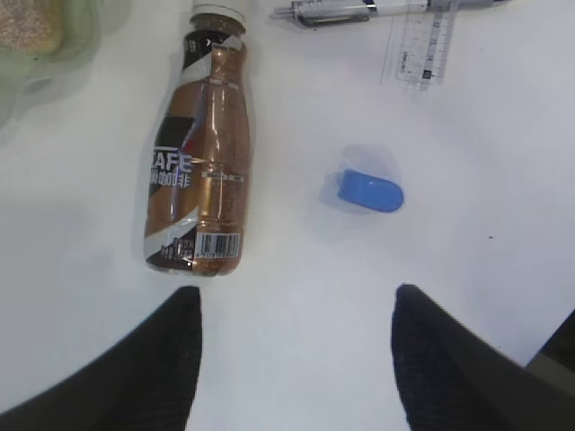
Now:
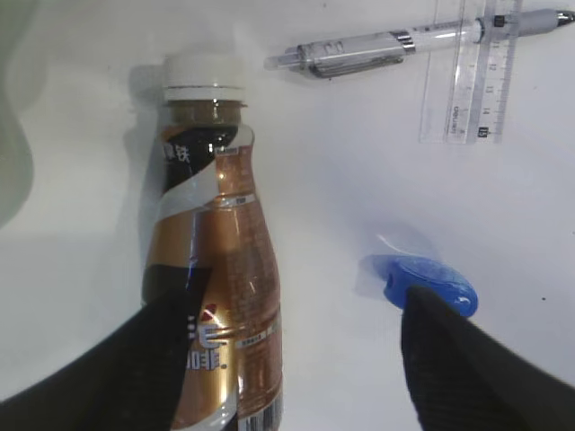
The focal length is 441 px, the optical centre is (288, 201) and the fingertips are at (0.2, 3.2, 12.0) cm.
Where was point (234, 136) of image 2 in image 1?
[227, 38]
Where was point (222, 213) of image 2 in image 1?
[211, 86]
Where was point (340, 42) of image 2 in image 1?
[320, 1]
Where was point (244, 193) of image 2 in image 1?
[229, 81]
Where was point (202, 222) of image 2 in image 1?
[197, 89]
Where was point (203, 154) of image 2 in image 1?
[206, 47]
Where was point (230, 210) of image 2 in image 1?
[217, 86]
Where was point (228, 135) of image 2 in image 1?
[225, 38]
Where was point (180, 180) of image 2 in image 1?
[189, 64]
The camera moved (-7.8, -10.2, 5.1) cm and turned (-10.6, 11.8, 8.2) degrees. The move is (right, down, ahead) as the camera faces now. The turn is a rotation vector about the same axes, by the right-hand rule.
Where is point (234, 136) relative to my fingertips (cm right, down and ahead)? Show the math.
Same point in image 1: (227, 38)
Lens distortion: small
With the camera's turn undone = (227, 38) rotated by (10.6, -11.8, -8.2) degrees = (86, -57)
Parallax in y = -57 - 136 = -193 px
Pixels from centre = -57 - 201 = -258 px
Depth = (focal length * move down - pixels from centre * move ahead) / parallax = (441 * (-10.2) - (-258) * 5.1) / (-193) = (-4498.2 - (-1315.8)) / (-193) = -3182.4 / (-193) = 16.5 cm
Right of the camera = (x - centre x) * depth / focal length = (234 - 288) * 16.5 / 441 = -2.0 cm
Down from the camera = (y - centre y) * depth / focal length = (136 - 201) * 16.5 / 441 = -2.4 cm
From the fingertips = (right, down, depth) - fingertips = (-2.0, -2.4, 16.5) - (0.2, 3.2, 12.0) = (-2.2, -5.6, 4.5) cm
If I closed now, would that point be between the fingertips? no
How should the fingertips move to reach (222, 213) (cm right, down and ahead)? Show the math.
Same point in image 1: (211, 86)
Lens distortion: small
With the camera's turn undone = (211, 86) rotated by (10.6, -11.8, -8.2) degrees = (79, 3)
Parallax in y = 3 - 213 = -210 px
Pixels from centre = 3 - 201 = -198 px
Depth = (focal length * move down - pixels from centre * move ahead) / parallax = (441 * (-10.2) - (-198) * 5.1) / (-210) = (-4498.2 - (-1009.8)) / (-210) = -3488.4 / (-210) = 16.6 cm
Right of the camera = (x - centre x) * depth / focal length = (222 - 288) * 16.6 / 441 = -2.5 cm
Down from the camera = (y - centre y) * depth / focal length = (213 - 201) * 16.6 / 441 = 0.5 cm
From the fingertips = (right, down, depth) - fingertips = (-2.5, 0.5, 16.6) - (0.2, 3.2, 12.0) = (-2.7, -2.7, 4.6) cm
If I closed now, would that point be between the fingertips? no
